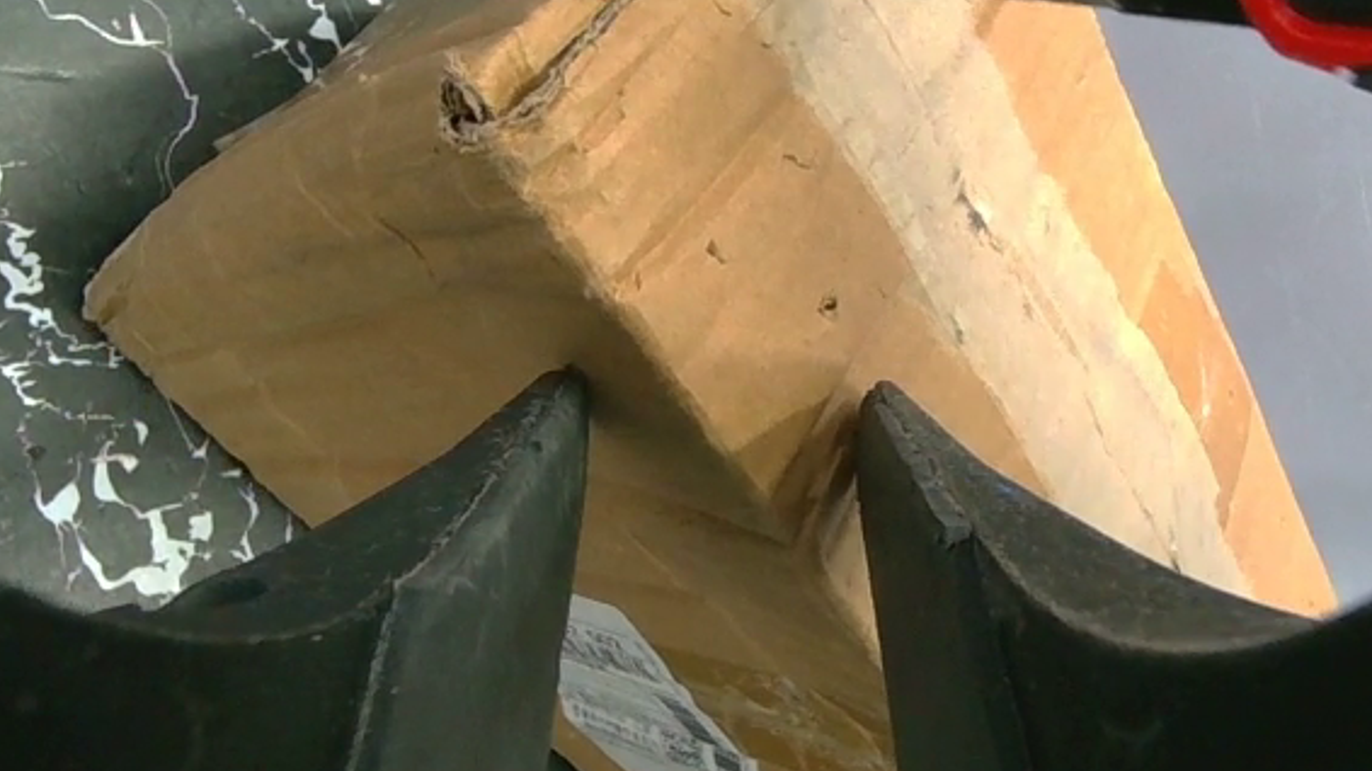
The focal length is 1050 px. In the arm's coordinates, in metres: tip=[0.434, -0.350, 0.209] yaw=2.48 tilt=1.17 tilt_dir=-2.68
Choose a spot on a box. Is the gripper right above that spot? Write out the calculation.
Box: pixel (725, 173)
Going straight down, the gripper lands at: (715, 403)
Offset right in the image ~ -0.011 m
Offset up in the image ~ 0.029 m
Image right, in the arm's axes = (cos(yaw), sin(yaw)) = (cos(2.48), sin(2.48)) = (-0.789, 0.614)
Image up, in the arm's axes = (-sin(yaw), cos(yaw)) = (-0.614, -0.789)
Move = offset right * image right + offset up * image up = -0.011 * (-0.789, 0.614) + 0.029 * (-0.614, -0.789) = (-0.009, -0.030) m
Target = tip + move = (0.434, -0.350) + (-0.009, -0.030) = (0.425, -0.380) m
Length of the move = sqrt((-0.009)**2 + (-0.030)**2) = 0.031 m
Lined up (within 0.02 m)? 0.031 >= 0.02, so no
